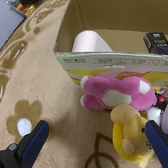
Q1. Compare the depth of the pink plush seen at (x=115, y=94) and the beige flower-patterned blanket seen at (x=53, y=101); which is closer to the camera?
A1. pink plush

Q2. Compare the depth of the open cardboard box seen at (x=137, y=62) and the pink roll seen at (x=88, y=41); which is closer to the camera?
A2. open cardboard box

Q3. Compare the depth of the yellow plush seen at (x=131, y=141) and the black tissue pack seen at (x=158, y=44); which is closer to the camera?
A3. yellow plush

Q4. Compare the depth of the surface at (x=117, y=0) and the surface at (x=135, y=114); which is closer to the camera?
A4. surface at (x=135, y=114)

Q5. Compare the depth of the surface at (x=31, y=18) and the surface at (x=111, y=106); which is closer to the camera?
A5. surface at (x=111, y=106)

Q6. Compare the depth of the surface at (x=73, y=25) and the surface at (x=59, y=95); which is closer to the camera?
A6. surface at (x=73, y=25)

